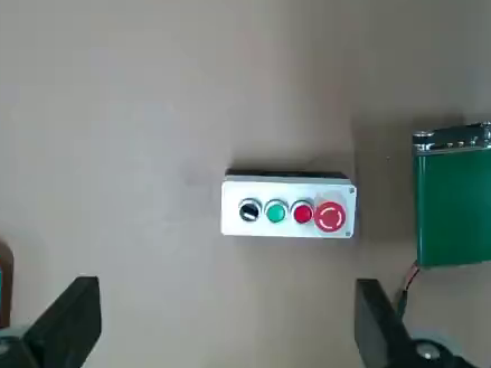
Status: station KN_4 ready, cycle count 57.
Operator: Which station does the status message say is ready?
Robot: The status message says station KN_4 is ready.
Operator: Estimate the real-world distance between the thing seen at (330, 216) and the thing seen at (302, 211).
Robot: 35 millimetres
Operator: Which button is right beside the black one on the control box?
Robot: The green button is right next to the black one.
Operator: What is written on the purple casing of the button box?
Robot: The casing of the button box isn't purple; it is a light grey or white.
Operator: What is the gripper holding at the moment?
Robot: The gripper isn't holding anything; its jaws are open and empty.
